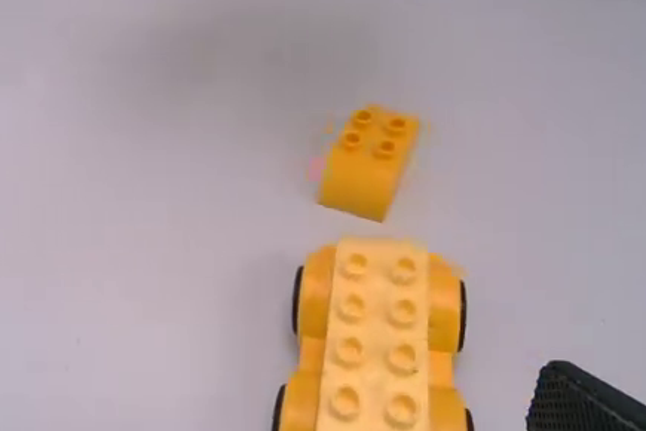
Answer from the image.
Specify the displacement of the fingertips to the dark wheel near (275, 427), resolved along the gripper's left-right, up-down and forward-back axes.
0.007 m right, 0.074 m down, 0.059 m forward
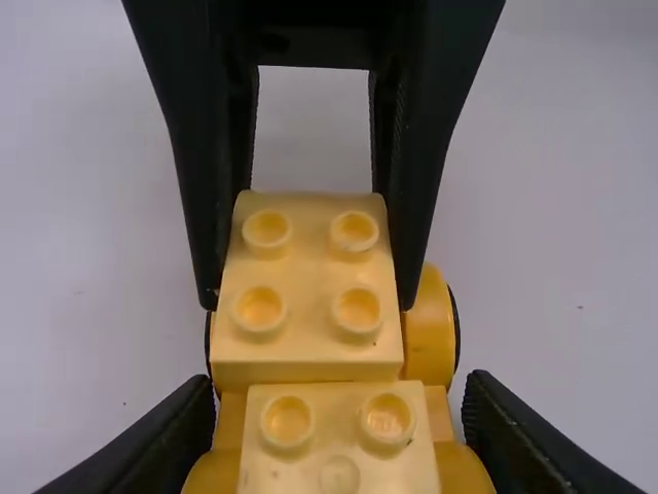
Specify the displacement of the fingertips to the yellow block near (430, 345), resolved along the gripper's left-right, up-down and forward-back axes.
0.020 m right, 0.015 m up, 0.000 m forward
